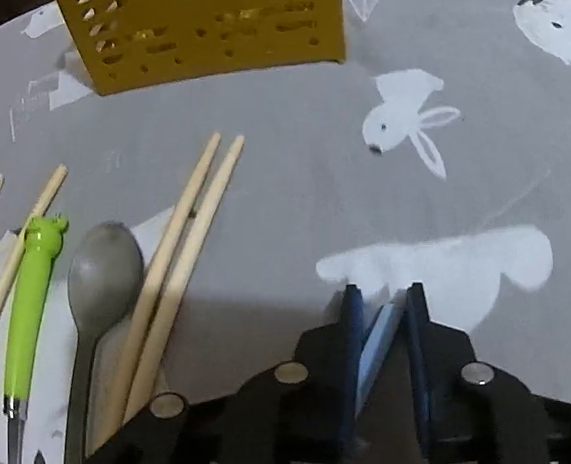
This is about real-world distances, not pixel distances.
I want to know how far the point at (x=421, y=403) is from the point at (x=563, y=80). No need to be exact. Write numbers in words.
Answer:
Eighteen centimetres.
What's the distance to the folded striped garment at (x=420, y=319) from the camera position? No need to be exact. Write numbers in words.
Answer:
No folded striped garment in view.
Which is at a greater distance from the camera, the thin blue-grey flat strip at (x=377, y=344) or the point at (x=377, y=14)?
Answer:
The point at (x=377, y=14).
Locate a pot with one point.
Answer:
Not found.
